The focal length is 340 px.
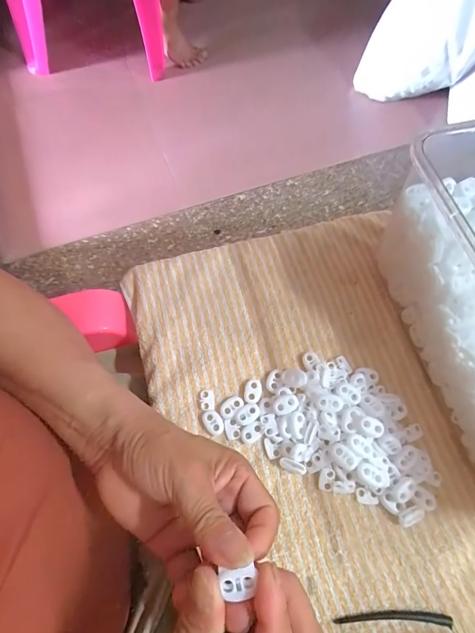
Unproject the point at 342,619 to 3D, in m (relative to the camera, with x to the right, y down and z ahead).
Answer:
(0.078, 0.227, 0.254)

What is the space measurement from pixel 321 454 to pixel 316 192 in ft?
3.13

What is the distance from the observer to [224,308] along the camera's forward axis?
34.3 centimetres

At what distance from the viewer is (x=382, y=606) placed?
25.7 centimetres

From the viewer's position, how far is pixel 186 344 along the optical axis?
1.070 feet

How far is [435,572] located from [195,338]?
10.75 inches

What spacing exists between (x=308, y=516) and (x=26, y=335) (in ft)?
0.88

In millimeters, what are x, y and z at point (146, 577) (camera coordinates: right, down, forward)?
(-81, 232, 302)

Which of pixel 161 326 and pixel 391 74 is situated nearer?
pixel 161 326

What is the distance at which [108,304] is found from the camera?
14.17 inches

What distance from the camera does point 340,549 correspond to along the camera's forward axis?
270mm

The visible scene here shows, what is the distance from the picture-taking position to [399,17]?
44.99 inches

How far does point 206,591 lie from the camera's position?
0.17 m

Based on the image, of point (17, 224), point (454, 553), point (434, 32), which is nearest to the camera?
point (454, 553)

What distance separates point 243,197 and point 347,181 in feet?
1.15

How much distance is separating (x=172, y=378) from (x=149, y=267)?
0.12m

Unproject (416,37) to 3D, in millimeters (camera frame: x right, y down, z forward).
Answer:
(592, -923, 1123)

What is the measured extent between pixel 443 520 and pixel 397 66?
141.9 cm

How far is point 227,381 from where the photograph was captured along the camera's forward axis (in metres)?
0.32

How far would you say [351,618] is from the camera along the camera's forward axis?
0.25m

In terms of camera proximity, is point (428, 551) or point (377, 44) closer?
point (428, 551)

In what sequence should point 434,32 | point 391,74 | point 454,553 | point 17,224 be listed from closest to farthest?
point 454,553 → point 434,32 → point 391,74 → point 17,224

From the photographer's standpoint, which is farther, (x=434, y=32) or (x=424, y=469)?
(x=434, y=32)
